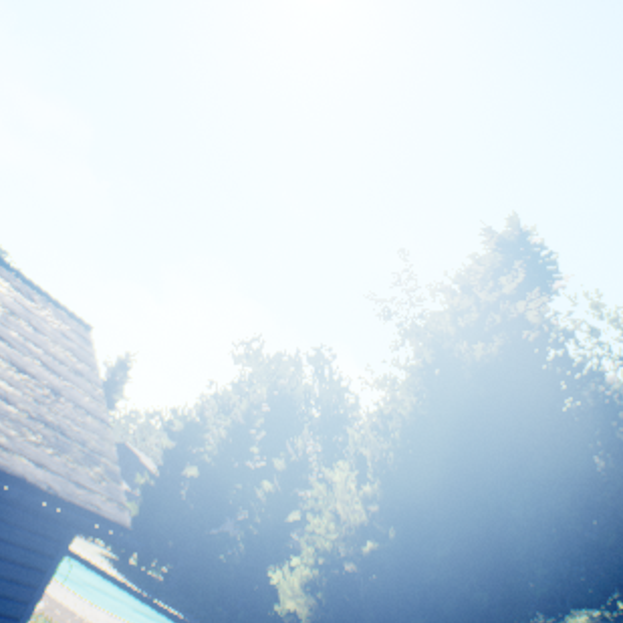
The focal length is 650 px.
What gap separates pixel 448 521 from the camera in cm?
3102

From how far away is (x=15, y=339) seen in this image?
876 cm

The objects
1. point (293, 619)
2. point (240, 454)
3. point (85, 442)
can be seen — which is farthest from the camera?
point (240, 454)

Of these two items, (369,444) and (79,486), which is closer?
(79,486)

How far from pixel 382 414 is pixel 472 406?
1487cm

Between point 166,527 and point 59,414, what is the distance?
41439mm

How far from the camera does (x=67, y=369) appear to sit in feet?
31.6

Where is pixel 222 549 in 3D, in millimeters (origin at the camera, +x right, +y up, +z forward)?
(-5897, -15415, 46828)

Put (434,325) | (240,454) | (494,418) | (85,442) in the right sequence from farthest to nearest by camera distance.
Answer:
(240,454) → (434,325) → (494,418) → (85,442)

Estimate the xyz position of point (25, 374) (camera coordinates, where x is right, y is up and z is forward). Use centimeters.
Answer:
(-365, -73, 854)

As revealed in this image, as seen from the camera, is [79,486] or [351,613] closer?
[79,486]

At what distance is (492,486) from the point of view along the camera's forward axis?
32.4 m

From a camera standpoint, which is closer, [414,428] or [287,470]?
[414,428]

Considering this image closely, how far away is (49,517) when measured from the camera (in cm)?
766

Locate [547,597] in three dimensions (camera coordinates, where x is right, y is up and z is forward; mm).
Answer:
(17509, -20542, 51984)

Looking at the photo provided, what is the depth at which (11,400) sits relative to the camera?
7.96m

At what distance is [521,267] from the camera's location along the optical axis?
119 ft

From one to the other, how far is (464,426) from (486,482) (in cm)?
323

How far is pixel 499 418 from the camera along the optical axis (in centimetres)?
2661

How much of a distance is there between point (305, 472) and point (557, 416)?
22035 millimetres

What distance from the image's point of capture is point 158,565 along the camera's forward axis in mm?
51080

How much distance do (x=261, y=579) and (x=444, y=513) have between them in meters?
16.6

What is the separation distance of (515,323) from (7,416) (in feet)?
97.6
